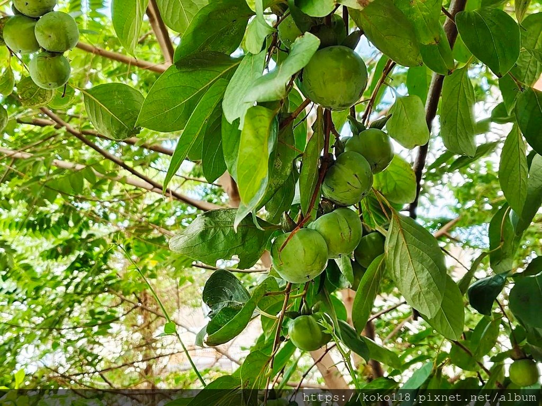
[request] How far should the jaws open to grab the dark green leaf seen at 416,265? Tell me briefly.
[reply] The dark green leaf seen at 416,265: about 5.4 centimeters.
[request] Before I do anything, I need to know how wide the green persimmon fruit seen at 334,77 is. Tell me briefly.
[reply] Maybe 5.2 centimeters.
[request] What's the end-to-end length of the dark green leaf seen at 416,265? Tell me briefly.
[reply] Around 10.8 centimeters long.
[request] Given the dark green leaf seen at 416,265 and the green persimmon fruit seen at 334,77, return the one closer to the camera. Tell me briefly.
[reply] The green persimmon fruit, by the look of it.
